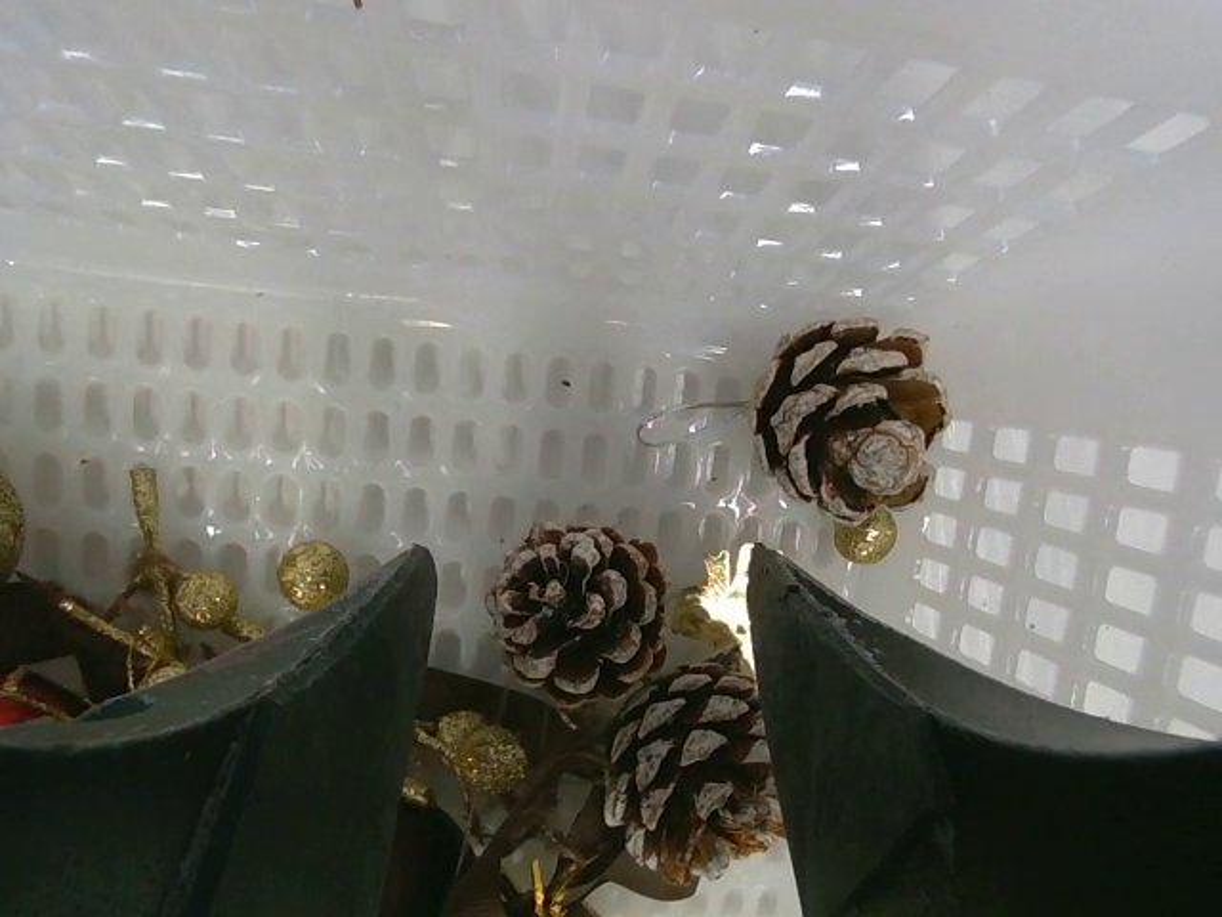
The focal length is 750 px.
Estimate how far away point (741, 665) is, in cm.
16.3
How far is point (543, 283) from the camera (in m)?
0.167
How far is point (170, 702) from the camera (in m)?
0.075
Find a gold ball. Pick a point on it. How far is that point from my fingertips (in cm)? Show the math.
Where the fingertips would meet: pixel (592, 566), depth ≈ 14.9 cm
Gold ball: pixel (867, 543), depth ≈ 16.9 cm
Forward = object depth - fingertip depth = 16.9 - 14.9 = 2.0 cm
Right of the fingertips ≈ 6.2 cm
Down from the fingertips ≈ -0.2 cm
Distance = √(forward² + right² + down²) = √(2.0² + 6.2² + (-0.2)²) = 6.5 cm
